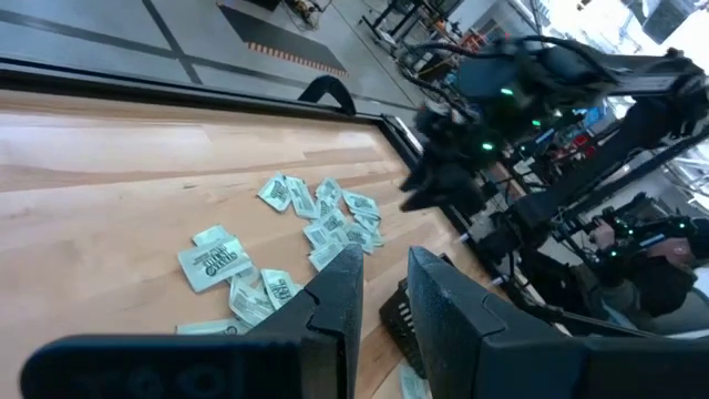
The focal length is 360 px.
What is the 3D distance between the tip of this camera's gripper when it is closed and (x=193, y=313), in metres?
0.218

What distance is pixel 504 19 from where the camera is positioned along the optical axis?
13.141ft

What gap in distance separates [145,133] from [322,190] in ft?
0.729

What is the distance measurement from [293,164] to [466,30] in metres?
4.407

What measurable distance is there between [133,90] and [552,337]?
419 mm

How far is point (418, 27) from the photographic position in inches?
172.72

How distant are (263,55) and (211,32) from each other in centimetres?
42.7

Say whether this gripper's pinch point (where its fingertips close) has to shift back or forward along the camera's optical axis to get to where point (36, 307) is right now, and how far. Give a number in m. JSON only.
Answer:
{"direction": "forward", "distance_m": 0.099}

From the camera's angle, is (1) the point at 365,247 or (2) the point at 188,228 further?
(1) the point at 365,247

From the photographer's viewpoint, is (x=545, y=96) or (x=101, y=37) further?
(x=101, y=37)

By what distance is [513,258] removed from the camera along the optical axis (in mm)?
743

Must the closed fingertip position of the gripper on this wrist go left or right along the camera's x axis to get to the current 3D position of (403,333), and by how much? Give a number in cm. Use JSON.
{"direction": "right", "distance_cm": 4.2}

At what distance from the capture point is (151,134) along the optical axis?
0.350 meters

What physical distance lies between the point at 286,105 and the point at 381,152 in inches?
9.79

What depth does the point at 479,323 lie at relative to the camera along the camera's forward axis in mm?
66

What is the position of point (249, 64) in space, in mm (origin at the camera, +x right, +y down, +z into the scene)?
(-759, -974, 2532)

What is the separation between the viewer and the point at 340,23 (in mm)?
4767

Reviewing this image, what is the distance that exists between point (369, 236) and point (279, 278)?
18.3 centimetres

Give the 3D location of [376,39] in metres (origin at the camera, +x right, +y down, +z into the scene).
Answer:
(0.258, -2.191, 4.808)

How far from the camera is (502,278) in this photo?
70.0 centimetres

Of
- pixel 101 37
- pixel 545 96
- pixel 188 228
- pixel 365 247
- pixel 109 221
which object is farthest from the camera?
pixel 101 37

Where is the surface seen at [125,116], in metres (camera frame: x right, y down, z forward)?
(-0.222, -0.082, 0.342)

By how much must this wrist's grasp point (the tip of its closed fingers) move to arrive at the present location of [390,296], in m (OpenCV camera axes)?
(0.029, 0.090, 0.307)

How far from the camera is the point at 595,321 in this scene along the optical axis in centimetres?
66.7

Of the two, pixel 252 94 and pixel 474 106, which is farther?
pixel 252 94

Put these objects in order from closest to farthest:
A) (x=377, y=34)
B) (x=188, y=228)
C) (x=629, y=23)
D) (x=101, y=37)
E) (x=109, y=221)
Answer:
1. (x=109, y=221)
2. (x=188, y=228)
3. (x=101, y=37)
4. (x=629, y=23)
5. (x=377, y=34)

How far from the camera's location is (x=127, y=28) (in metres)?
1.881
